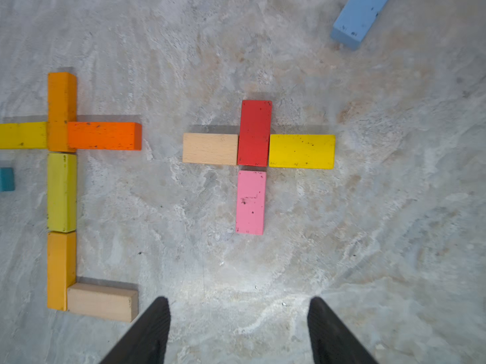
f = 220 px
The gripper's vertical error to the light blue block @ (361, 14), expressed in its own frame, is 12.5 cm up.
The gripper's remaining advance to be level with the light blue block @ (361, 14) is 18.1 cm.
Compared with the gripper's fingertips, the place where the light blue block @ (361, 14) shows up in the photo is higher.
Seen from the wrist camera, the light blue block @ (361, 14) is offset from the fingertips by 10.7 cm right.
